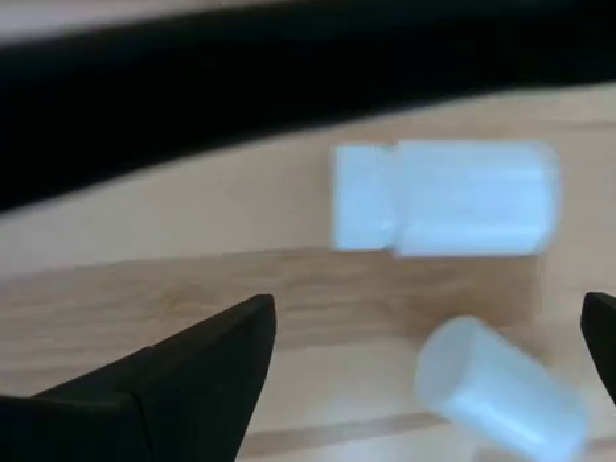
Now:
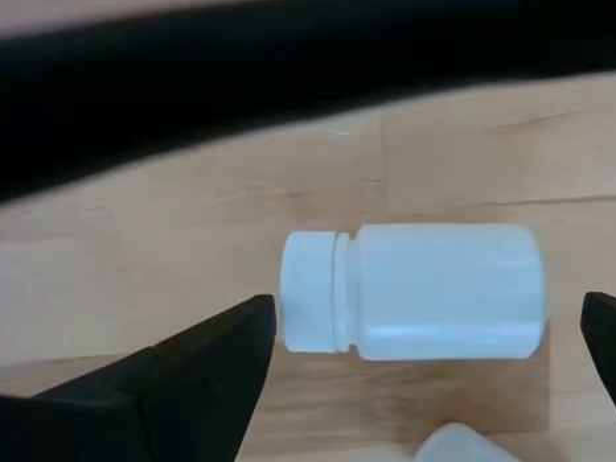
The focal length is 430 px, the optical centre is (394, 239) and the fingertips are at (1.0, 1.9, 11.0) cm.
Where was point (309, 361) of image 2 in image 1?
[337, 265]
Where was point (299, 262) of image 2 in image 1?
[348, 171]
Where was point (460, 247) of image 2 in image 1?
[485, 160]
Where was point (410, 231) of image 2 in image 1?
[442, 146]
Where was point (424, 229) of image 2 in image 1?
[453, 144]
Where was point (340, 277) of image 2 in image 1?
[383, 183]
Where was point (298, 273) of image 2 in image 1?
[347, 181]
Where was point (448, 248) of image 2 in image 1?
[475, 161]
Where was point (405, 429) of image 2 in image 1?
[414, 324]
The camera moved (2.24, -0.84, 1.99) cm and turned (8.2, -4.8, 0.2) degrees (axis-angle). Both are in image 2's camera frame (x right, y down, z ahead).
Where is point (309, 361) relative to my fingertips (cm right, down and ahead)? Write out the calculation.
In image 1: (337, 265)
Lens distortion: small
Without the rotation = (337, 265) rotated by (-8.2, 4.8, -0.2) degrees = (373, 327)
Shift in x = 373 − 309 = 64 px
Pixels from centre = 373 − 394 = -21 px
Depth = (focal length × move right − pixels from centre × move ahead) / shift = (430 × 2.24 − (-21) × 1.99) / 64 = (963.2 − (-41.79)) / 64 = 1004.99 / 64 = 15.7 cm
Right of the camera = (x − centre x) × depth / focal length = (309 − 394) × 15.7 / 430 = -3.1 cm
Down from the camera = (y − centre y) × depth / focal length = (361 − 239) × 15.7 / 430 = 4.5 cm
From the fingertips = (right, down, depth) − fingertips = (-3.1, 4.5, 15.7) − (1.0, 1.9, 11.0) = (-4.1, 2.6, 4.7) cm
If I closed now, would that point be between the fingertips? no
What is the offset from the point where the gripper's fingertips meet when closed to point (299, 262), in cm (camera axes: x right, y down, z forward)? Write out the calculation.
In image 1: (348, 171)
Lens distortion: small
Without the rotation = (348, 171) rotated by (-8.2, 4.8, -0.2) degrees = (384, 233)
Shift in x = 384 − 299 = 85 px
Pixels from centre = 384 − 394 = -10 px
Depth = (focal length × move right − pixels from centre × move ahead) / shift = (430 × 2.24 − (-10) × 1.99) / 85 = (963.2 − (-19.9)) / 85 = 983.1 / 85 = 11.6 cm
Right of the camera = (x − centre x) × depth / focal length = (299 − 394) × 11.6 / 430 = -2.6 cm
Down from the camera = (y − centre y) × depth / focal length = (262 − 239) × 11.6 / 430 = 0.6 cm
From the fingertips = (right, down, depth) − fingertips = (-2.6, 0.6, 11.6) − (1.0, 1.9, 11.0) = (-3.6, -1.3, 0.6) cm
If I closed now, would that point be between the fingertips? maybe
